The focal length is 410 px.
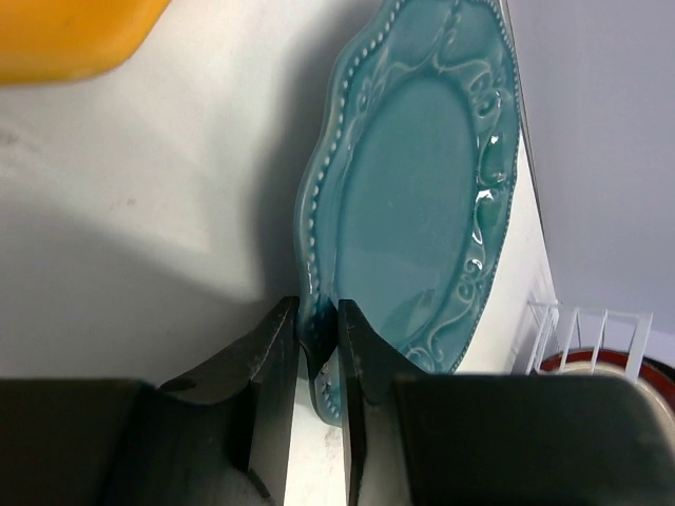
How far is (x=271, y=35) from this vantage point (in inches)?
4.59

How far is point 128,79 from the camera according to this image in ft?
0.294

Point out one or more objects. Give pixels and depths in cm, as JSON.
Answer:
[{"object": "teal scalloped plate", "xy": [423, 200], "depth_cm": 19.7}, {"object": "yellow plate", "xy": [74, 37], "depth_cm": 7.6}]

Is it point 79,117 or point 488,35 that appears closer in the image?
point 79,117

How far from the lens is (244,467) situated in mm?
62

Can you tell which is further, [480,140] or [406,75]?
[480,140]

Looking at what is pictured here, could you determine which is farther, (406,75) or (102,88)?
(406,75)

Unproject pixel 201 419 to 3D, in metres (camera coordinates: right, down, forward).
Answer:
(-0.014, 0.017, 0.045)

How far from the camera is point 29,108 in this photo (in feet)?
0.253

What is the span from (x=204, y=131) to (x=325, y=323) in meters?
0.068

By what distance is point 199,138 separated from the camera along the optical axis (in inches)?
4.18

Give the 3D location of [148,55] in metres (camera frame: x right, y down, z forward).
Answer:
(-0.042, -0.046, 0.092)

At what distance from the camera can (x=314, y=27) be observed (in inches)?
5.08

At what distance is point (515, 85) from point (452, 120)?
0.166ft

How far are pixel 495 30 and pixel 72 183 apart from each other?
188 millimetres

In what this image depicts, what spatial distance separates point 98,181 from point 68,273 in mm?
21

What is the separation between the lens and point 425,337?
8.72 inches

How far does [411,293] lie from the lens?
206 mm
